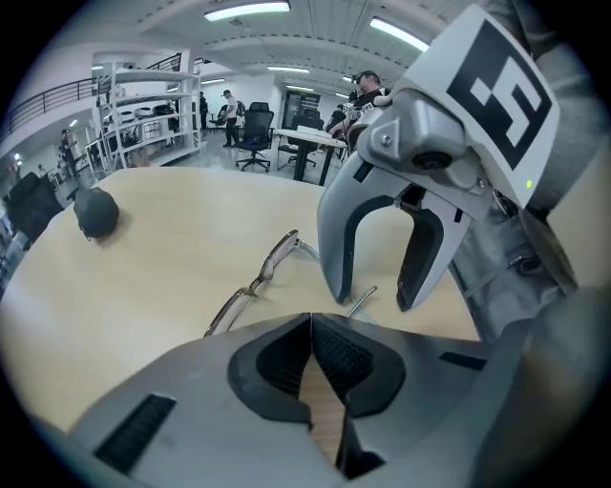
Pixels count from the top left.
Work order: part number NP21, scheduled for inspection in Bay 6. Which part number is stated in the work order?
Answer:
NP21
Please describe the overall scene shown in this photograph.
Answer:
A wide-angle view shows a light wooden table bearing a pair of glasses and a dark rounded object, with a gripper in the foreground and a second one reaching in from the right. Behind the table is a bright, open workspace with office chairs, white shelving, desks and several people. Long ceiling lights illuminate the room.
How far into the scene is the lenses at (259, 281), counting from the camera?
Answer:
I'd say 123mm.
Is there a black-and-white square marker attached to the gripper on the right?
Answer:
Yes, there is.
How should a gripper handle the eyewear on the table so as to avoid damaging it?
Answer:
Grasp it gently by the frame or the bridge, using light force and keeping the fingers off the lenses.
